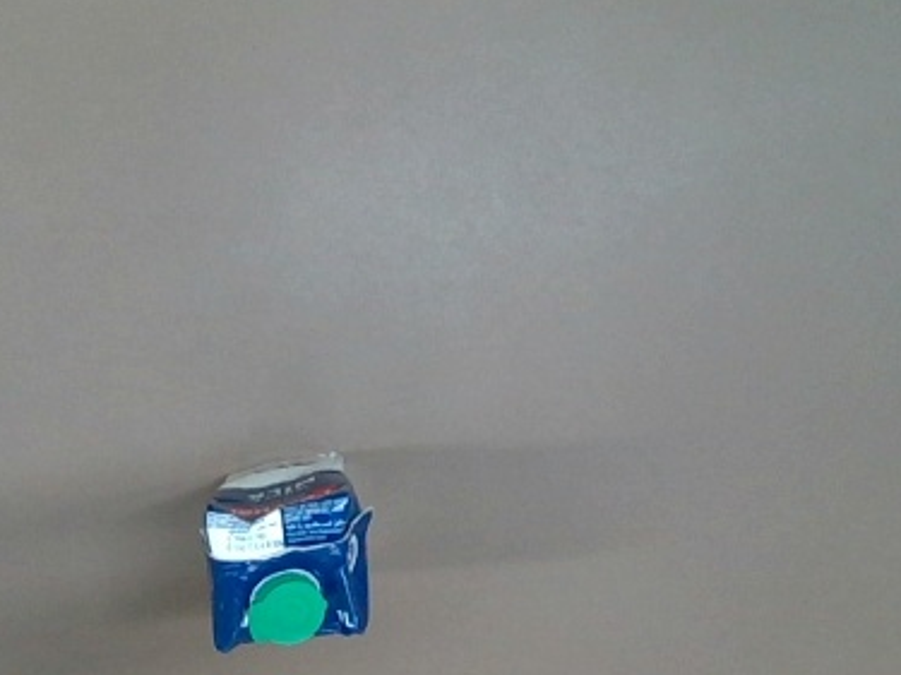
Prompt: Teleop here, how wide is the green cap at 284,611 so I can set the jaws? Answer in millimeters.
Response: Approx. 35 millimeters.

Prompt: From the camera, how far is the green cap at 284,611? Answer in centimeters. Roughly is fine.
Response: Approx. 41 centimeters.

